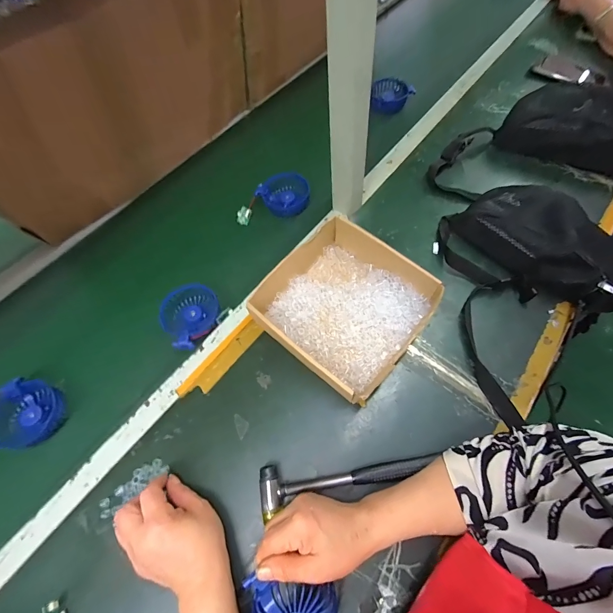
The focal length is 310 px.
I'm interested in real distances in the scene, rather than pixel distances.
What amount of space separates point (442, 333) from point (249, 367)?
298 millimetres

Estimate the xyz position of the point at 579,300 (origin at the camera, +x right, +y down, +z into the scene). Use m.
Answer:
(0.418, -0.008, 0.447)

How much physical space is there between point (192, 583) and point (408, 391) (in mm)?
322

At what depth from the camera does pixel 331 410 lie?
1.424ft

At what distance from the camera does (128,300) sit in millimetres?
730

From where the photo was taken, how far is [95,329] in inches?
27.33

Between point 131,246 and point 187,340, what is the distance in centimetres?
34.8

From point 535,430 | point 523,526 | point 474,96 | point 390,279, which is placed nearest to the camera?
point 523,526

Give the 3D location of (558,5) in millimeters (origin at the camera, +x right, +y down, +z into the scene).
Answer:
(628, -743, 759)

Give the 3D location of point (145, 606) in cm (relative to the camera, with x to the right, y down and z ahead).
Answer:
(-17.8, 33.6, 35.4)

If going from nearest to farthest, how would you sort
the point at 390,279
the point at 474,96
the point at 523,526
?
the point at 523,526, the point at 390,279, the point at 474,96

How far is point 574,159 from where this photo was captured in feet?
1.859

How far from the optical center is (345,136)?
1.461 ft

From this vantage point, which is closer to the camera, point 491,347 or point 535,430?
point 535,430

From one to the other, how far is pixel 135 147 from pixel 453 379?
25.70 inches

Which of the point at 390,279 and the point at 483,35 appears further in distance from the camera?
the point at 483,35

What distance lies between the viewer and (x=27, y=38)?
40.1 cm

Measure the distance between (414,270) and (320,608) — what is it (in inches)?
16.25

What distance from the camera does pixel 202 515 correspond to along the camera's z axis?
0.350 meters

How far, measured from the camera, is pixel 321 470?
40.1cm

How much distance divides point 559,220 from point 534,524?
1.328 feet

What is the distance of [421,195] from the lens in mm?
585

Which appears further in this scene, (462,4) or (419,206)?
(462,4)
